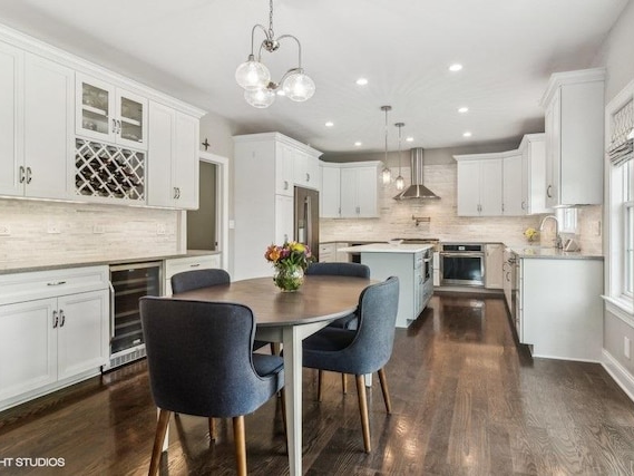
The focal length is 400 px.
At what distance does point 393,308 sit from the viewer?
218 centimetres

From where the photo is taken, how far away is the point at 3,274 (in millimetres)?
2505

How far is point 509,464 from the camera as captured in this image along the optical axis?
188 cm

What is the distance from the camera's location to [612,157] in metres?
2.96

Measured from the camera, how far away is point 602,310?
10.6ft

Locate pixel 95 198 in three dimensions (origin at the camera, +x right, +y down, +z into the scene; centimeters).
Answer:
(-189, -33, 343)

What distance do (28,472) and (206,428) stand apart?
825 mm

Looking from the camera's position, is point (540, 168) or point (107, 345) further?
point (540, 168)

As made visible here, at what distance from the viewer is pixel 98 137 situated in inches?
135

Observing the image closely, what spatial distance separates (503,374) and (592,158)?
1.93 meters

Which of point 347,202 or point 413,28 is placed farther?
point 347,202

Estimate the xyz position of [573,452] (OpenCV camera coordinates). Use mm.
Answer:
(1297, 1082, 1980)

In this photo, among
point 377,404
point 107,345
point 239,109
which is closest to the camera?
point 377,404

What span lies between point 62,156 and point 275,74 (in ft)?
6.62

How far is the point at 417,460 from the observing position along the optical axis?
6.31ft

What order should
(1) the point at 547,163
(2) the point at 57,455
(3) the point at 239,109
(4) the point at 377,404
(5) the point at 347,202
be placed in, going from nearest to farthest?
(2) the point at 57,455 < (4) the point at 377,404 < (1) the point at 547,163 < (3) the point at 239,109 < (5) the point at 347,202

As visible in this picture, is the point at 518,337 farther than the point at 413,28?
Yes

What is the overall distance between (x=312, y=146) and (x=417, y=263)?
351 centimetres

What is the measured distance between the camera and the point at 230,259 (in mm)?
5598

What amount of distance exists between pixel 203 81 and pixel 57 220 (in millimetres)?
1927

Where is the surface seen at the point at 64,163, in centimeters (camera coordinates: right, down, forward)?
(-198, -59, 315)

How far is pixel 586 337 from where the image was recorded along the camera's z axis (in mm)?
3326

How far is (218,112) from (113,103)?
1.79 m
